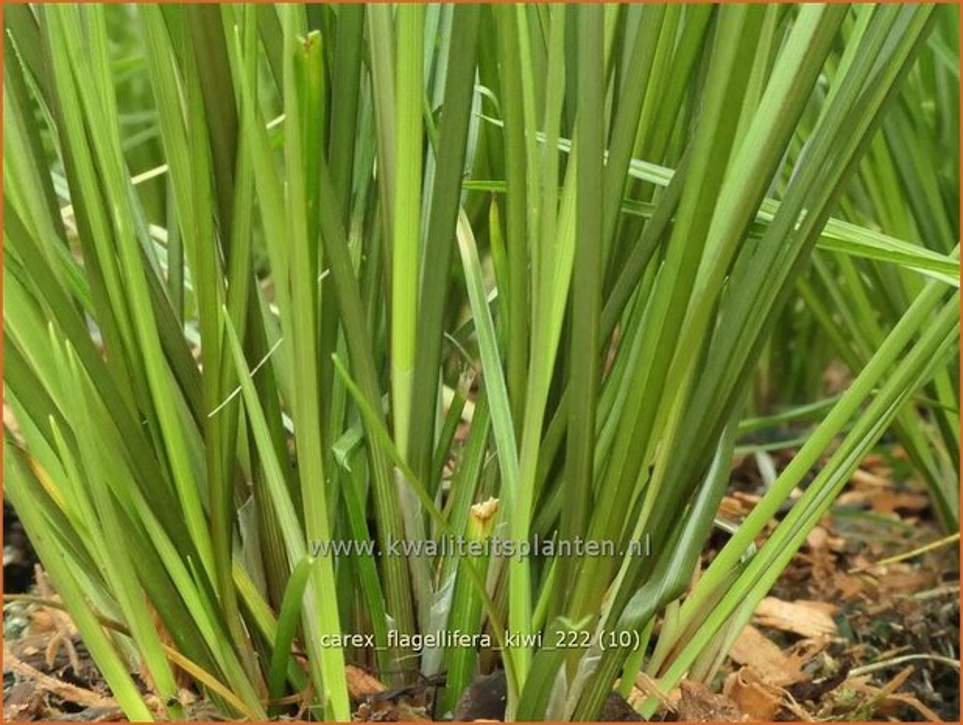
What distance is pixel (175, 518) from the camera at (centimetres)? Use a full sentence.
Pixel (175, 518) has a depth from the camera of 37.3 centimeters.
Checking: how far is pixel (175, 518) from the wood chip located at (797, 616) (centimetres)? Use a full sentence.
Pixel (175, 518) and the wood chip located at (797, 616) sit about 18.0 centimeters from each other.
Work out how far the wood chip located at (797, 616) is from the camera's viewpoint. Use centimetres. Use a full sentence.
The estimated depth of the wood chip located at (797, 616) from the camera is 48.0 centimeters.
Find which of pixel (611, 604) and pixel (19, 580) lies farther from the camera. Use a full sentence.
Between pixel (611, 604) and pixel (19, 580), the more distant from the lens is pixel (19, 580).
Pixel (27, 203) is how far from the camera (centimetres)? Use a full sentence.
The depth of pixel (27, 203) is 36.0 centimeters.
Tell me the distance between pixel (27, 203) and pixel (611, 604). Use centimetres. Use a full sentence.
A straight line from pixel (27, 203) to pixel (611, 604) would be 13.7 centimeters long.
